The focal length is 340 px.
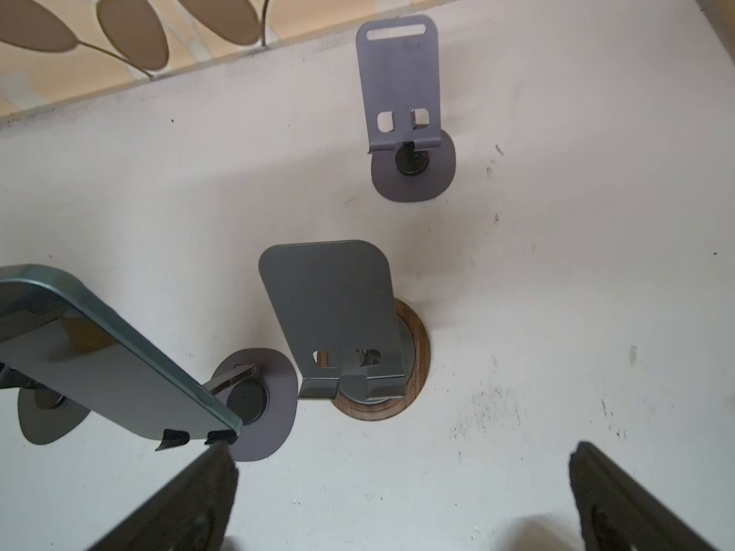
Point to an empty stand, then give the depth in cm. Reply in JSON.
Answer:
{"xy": [330, 310], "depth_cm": 18.6}

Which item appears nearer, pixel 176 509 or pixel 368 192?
pixel 176 509

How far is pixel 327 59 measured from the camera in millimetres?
392

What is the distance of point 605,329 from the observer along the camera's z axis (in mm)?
242

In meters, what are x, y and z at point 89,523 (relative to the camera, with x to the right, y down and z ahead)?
(-0.223, 0.187, 0.297)

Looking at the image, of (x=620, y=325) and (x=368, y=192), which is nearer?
(x=620, y=325)

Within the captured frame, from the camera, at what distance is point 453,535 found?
9.05 inches

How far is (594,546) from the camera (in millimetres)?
83

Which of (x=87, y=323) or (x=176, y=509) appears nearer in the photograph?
(x=176, y=509)

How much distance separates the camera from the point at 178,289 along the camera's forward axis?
34.6 cm

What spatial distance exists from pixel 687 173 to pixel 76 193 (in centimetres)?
62.0

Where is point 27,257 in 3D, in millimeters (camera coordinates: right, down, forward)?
(-368, -19, 404)

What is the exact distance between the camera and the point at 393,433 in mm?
259

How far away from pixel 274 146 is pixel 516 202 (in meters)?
0.254

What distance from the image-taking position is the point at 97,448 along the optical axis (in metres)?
0.316

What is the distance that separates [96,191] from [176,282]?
0.544 ft

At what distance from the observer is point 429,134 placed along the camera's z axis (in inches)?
10.25

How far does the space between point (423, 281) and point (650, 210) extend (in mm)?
194
